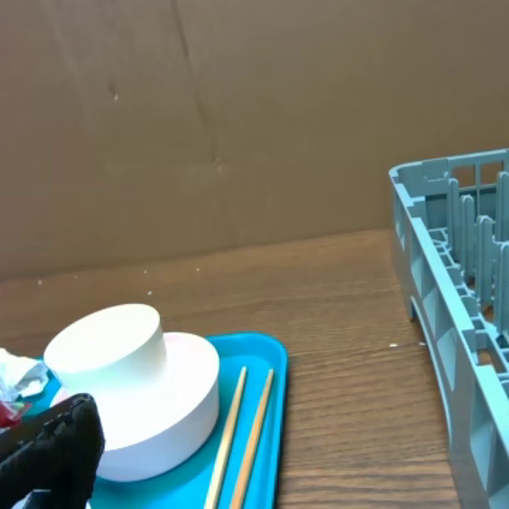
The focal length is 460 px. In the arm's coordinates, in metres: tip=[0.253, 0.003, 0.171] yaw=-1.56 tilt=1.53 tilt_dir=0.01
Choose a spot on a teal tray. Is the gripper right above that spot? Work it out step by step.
Teal tray: at (255, 351)
Spot straight below the gripper: below the picture
Error right in the picture: about -0.086 m
Error up in the picture: about 0.259 m
Picture right, in the arm's axes = (cos(yaw), sin(yaw)) = (cos(-1.56), sin(-1.56)) = (0.011, -1.000)
Picture up, in the arm's axes = (-sin(yaw), cos(yaw)) = (1.000, 0.011)
Move = error right * picture right + error up * picture up = -0.086 * (0.011, -1.000) + 0.259 * (1.000, 0.011) = (0.258, 0.089) m
Goal = tip + move = (0.253, 0.003) + (0.258, 0.089) = (0.511, 0.092) m
Distance to move = sqrt(0.258^2 + 0.089^2) = 0.273 m
Lined up (within 0.02 m)? 0.273 >= 0.02, so no
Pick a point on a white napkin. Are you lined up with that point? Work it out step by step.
White napkin: at (0, 375)
Spot straight below the gripper: below the picture
Error right in the picture: about -0.309 m
Error up in the picture: about 0.240 m
Picture right, in the arm's axes = (cos(yaw), sin(yaw)) = (cos(-1.56), sin(-1.56)) = (0.011, -1.000)
Picture up, in the arm's axes = (-sin(yaw), cos(yaw)) = (1.000, 0.011)
Move = error right * picture right + error up * picture up = -0.309 * (0.011, -1.000) + 0.240 * (1.000, 0.011) = (0.237, 0.312) m
Goal = tip + move = (0.253, 0.003) + (0.237, 0.312) = (0.490, 0.315) m
Distance to move = sqrt(0.237^2 + 0.312^2) = 0.392 m
Lined up (within 0.02 m)? 0.392 >= 0.02, so no
